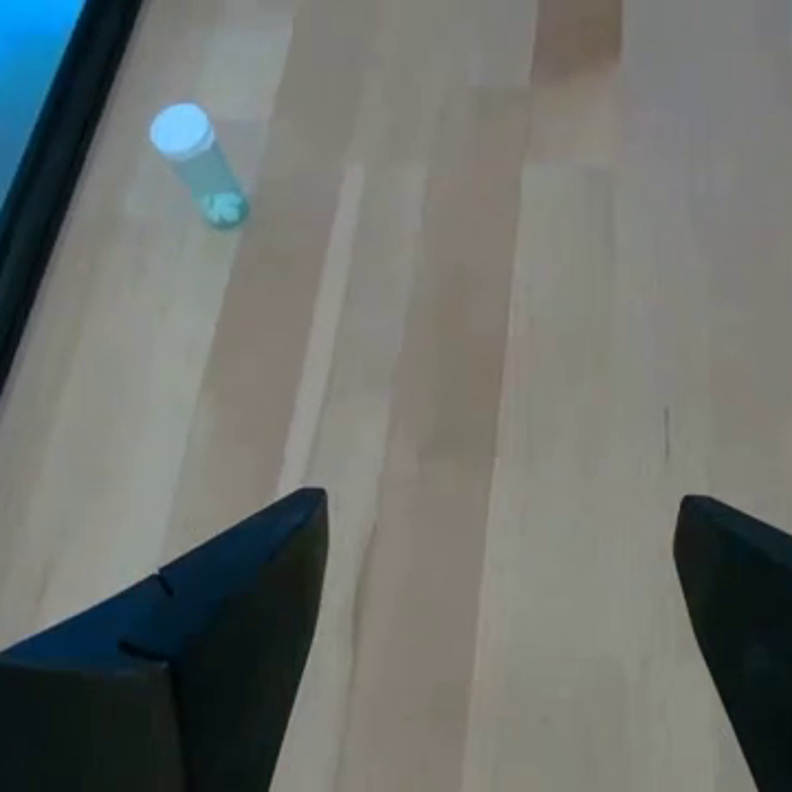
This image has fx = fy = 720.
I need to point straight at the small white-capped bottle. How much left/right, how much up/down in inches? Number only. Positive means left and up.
(+5.0, +2.4)

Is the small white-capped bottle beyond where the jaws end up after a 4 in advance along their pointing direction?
yes

